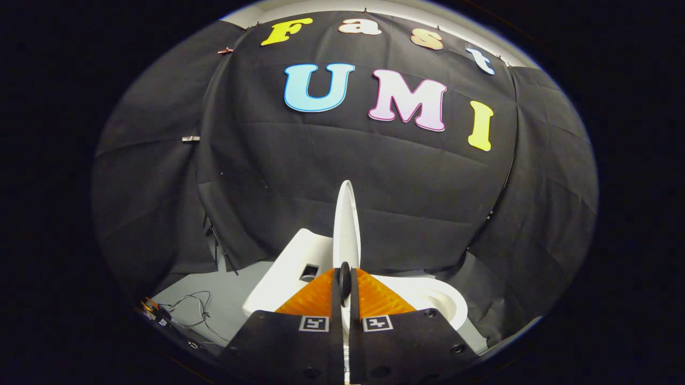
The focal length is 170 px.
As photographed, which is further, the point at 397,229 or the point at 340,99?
the point at 397,229

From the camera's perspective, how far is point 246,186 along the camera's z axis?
837 mm

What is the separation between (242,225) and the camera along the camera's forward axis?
95.8 centimetres

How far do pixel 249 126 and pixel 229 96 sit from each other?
0.991 ft

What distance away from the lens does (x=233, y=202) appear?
88.4cm

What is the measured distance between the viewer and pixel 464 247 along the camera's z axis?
90.6cm

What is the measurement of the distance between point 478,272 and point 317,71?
1.74 metres

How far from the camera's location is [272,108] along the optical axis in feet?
2.21

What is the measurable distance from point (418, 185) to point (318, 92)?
2.277 ft

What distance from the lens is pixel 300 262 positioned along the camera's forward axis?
0.39 meters

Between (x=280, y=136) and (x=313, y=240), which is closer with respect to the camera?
(x=313, y=240)

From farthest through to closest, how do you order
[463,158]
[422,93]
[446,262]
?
[446,262], [463,158], [422,93]

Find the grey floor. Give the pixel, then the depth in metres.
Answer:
[230, 289], 0.834 metres

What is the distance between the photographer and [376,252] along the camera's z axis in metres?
0.97

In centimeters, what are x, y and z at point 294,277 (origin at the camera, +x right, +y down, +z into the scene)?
(-12.2, 21.6, 34.0)

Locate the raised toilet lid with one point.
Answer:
(347, 224)

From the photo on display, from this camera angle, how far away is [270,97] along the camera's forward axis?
649 mm

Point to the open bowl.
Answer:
[436, 302]

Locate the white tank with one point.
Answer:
(291, 267)

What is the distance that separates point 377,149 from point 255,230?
900mm

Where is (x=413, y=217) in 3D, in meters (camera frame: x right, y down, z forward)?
(0.349, 0.131, 0.851)
